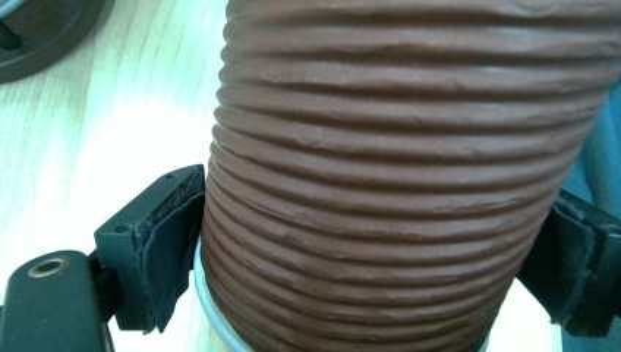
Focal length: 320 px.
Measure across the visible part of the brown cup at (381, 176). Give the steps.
Real size: about 6.8 cm
Endpoints: (208, 176), (564, 176)
Size in the image = 564 - 208 = 356 px
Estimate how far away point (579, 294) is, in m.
0.06
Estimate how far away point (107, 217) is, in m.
0.13
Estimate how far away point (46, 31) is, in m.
0.13
